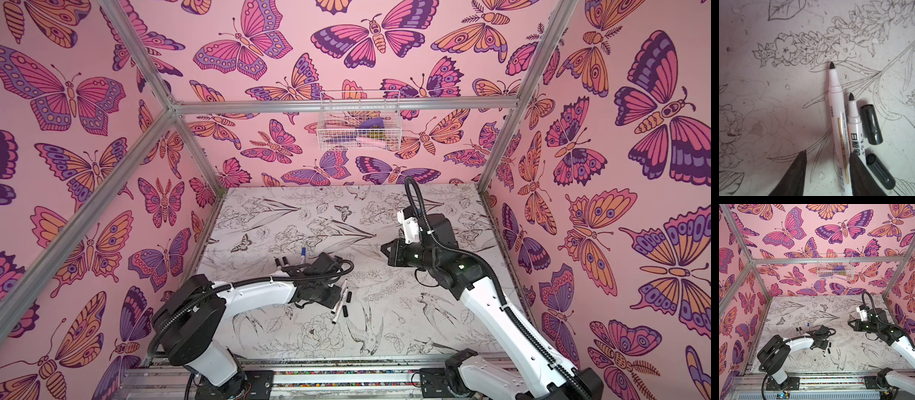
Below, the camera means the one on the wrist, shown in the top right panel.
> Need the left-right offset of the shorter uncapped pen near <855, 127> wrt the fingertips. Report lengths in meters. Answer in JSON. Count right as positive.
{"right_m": 0.026}
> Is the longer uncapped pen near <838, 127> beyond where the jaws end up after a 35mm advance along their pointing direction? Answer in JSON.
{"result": false}
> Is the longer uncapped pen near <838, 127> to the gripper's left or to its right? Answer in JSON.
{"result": "right"}
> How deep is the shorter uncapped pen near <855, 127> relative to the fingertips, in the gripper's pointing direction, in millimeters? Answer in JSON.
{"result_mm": 16}
